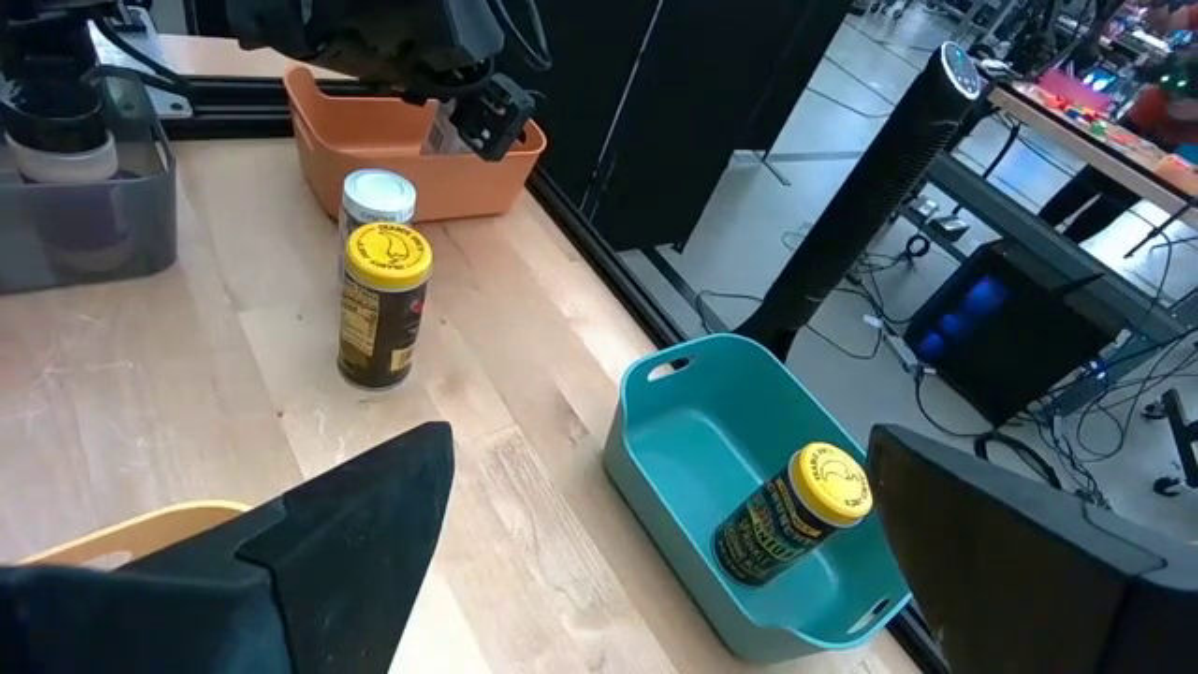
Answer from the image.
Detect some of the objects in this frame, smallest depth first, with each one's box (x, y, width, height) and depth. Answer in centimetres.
1. yellow-lidded black canister: [713, 442, 159, 144]; 33.4 cm
2. yellow-lidded black canister: [339, 223, 93, 166]; 34.6 cm
3. gray plastic bin: [0, 77, 176, 217]; 37.9 cm
4. white-lidded canister: [339, 168, 78, 81]; 38.2 cm
5. teal plastic basket: [605, 335, 305, 328]; 48.4 cm
6. black tower fan: [738, 43, 245, 316]; 126.7 cm

